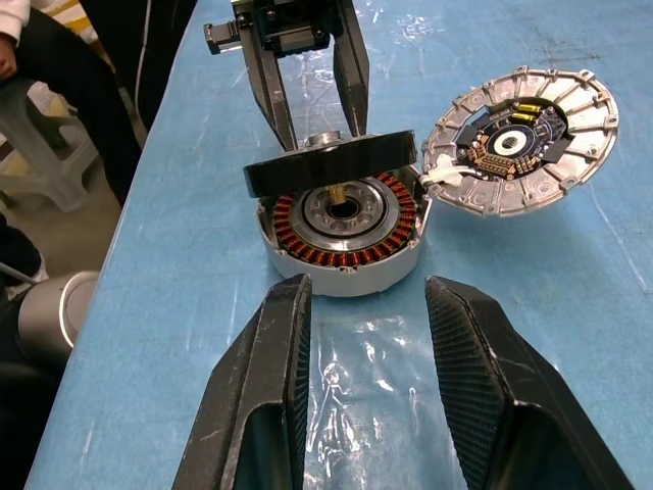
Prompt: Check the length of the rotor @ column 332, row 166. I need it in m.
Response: approx. 0.07 meters

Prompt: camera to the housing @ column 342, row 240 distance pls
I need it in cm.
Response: approx. 20 centimeters

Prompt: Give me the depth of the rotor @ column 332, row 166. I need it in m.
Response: approx. 0.15 meters

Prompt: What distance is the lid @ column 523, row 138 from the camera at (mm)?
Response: approx. 198 millimeters

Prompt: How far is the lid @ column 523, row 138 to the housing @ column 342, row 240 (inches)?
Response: approx. 4 inches

